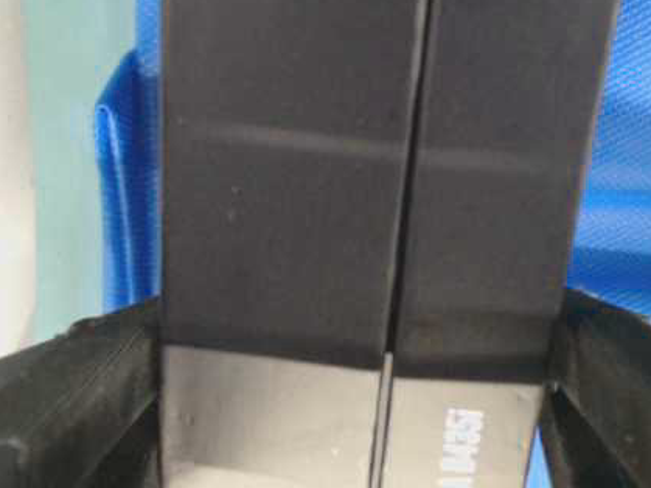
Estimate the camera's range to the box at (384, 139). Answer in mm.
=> About 118 millimetres.
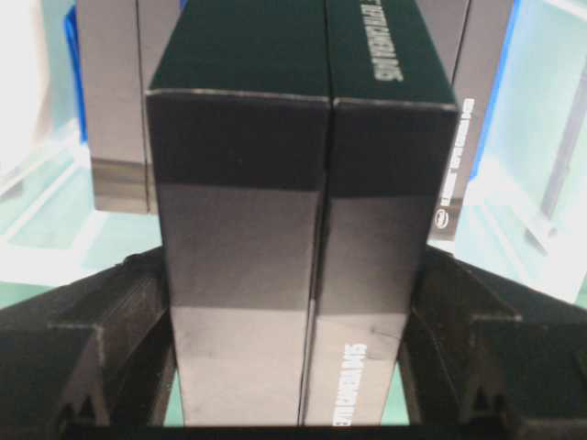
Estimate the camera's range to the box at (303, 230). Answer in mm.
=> About 113 millimetres.
